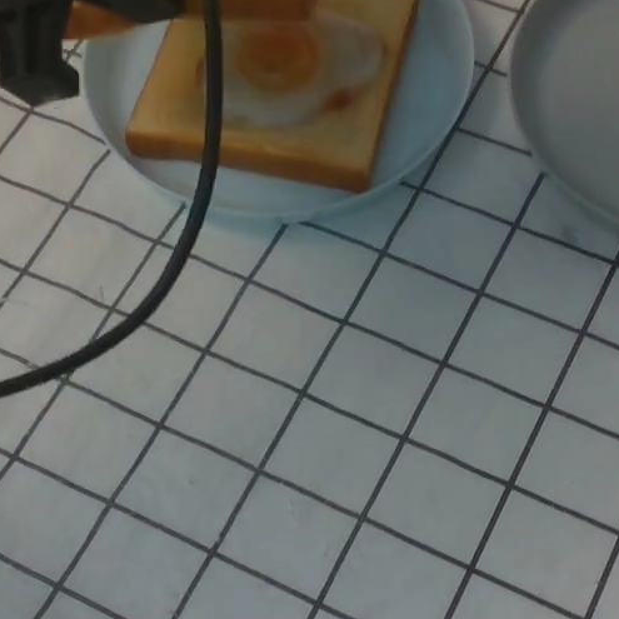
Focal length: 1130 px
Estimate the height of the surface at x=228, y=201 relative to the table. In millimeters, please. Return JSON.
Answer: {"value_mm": 0}
